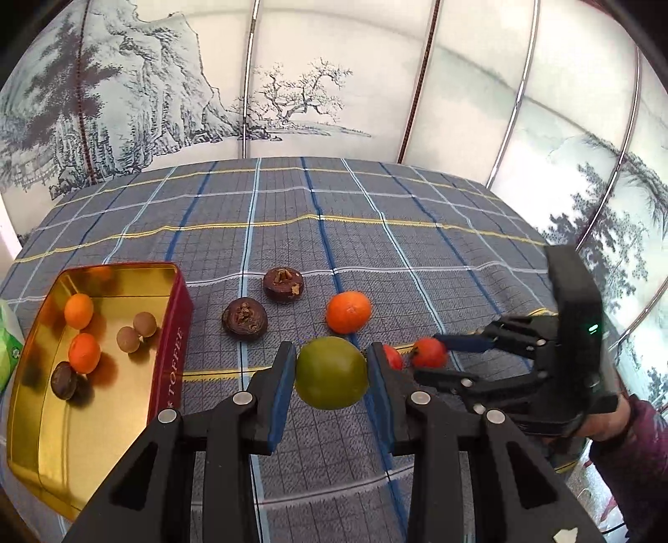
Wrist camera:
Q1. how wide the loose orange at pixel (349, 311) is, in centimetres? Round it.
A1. 4

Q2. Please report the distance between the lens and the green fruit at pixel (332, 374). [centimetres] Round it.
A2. 10

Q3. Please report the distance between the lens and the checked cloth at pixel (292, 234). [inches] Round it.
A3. 13

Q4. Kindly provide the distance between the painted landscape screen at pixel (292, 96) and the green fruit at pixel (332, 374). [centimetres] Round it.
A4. 72

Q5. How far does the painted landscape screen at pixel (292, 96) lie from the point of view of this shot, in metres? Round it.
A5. 0.56

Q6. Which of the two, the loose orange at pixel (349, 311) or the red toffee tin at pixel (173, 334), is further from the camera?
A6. loose orange

